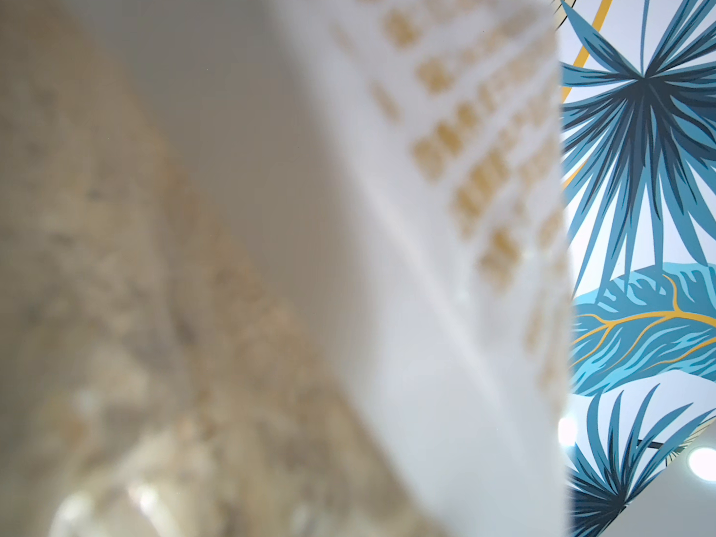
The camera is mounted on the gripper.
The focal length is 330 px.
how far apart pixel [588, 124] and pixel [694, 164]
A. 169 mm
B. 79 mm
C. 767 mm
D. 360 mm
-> A
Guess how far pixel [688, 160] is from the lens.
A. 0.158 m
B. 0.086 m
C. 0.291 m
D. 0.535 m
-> D
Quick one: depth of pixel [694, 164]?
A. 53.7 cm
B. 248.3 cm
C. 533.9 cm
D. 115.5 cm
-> A
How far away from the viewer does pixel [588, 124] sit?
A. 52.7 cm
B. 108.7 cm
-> A
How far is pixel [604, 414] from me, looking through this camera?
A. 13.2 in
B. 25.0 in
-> B
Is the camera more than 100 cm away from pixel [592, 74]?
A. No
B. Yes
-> A
